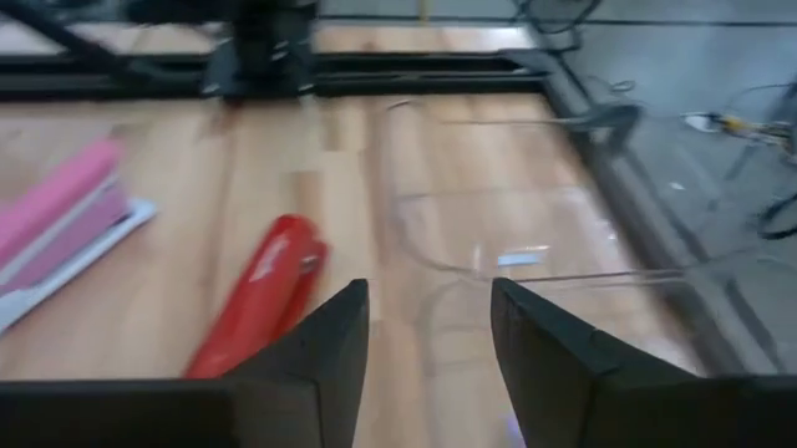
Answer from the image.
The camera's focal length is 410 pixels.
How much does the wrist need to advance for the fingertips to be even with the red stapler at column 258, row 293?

14.0 cm

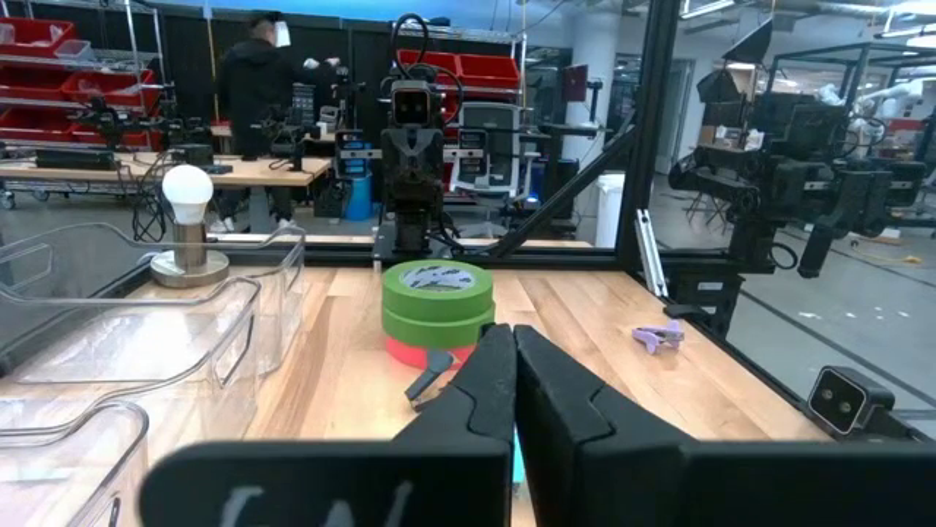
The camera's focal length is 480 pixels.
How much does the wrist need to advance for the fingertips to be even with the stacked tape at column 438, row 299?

32.2 cm

